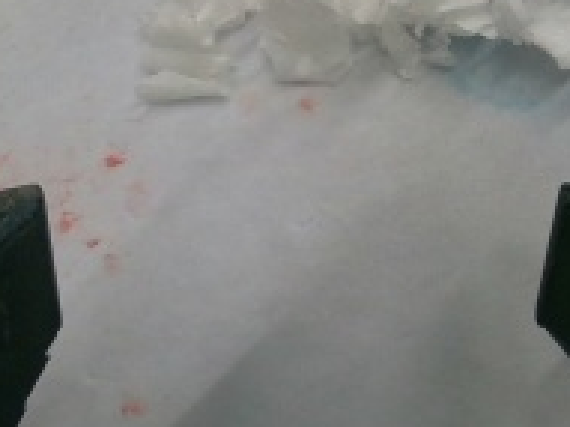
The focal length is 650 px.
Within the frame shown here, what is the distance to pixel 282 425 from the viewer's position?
112 millimetres

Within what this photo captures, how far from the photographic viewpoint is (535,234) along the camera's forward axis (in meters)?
0.122

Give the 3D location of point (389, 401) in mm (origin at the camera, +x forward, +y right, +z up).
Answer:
(111, 18, -33)

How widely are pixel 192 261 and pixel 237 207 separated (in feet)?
0.049

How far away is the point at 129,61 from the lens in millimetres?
165

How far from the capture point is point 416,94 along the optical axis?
0.144 m

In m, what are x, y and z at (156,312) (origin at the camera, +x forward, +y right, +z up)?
(0.127, -0.026, -0.020)

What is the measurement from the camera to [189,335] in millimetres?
123

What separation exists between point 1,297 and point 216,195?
0.063 meters

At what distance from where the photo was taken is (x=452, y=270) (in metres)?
0.121

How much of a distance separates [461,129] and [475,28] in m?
0.026

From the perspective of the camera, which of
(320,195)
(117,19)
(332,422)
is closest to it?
(332,422)

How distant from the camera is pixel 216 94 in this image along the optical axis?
15.3 centimetres

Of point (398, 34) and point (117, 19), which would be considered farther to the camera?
point (117, 19)

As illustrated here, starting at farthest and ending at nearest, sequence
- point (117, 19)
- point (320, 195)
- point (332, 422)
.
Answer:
point (117, 19) → point (320, 195) → point (332, 422)

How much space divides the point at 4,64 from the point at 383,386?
130mm

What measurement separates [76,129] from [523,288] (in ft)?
0.349

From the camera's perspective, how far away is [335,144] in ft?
0.461

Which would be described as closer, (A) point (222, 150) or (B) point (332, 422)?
(B) point (332, 422)

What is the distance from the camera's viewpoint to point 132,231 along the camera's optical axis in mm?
138

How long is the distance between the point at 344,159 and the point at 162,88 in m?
0.050

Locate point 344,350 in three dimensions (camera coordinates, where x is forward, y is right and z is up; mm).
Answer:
(117, 11, -25)

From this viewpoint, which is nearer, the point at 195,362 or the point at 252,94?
the point at 195,362
